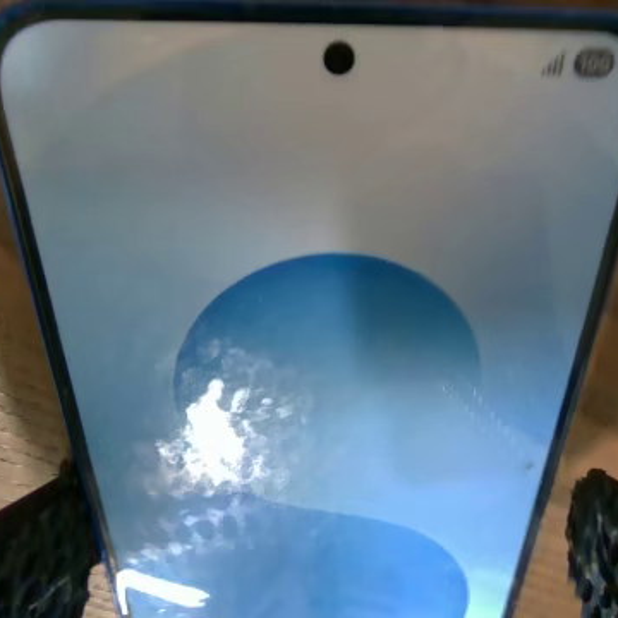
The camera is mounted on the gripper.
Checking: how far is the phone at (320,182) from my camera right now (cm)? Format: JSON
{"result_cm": 6.8}
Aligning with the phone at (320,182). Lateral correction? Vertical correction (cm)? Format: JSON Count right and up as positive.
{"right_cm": -0.1, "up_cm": 5.6}
